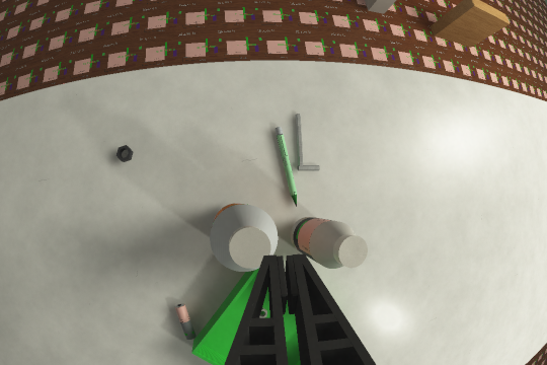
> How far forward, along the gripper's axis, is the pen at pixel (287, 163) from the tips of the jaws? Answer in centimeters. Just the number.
26.0
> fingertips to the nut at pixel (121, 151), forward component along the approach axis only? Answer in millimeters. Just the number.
251
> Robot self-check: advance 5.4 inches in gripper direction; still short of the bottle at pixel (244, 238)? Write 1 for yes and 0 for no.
0
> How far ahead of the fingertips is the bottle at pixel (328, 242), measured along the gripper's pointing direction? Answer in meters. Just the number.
0.128
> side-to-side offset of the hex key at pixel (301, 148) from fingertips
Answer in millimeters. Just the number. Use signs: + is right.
+56
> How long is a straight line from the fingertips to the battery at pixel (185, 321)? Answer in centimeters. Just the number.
29.8
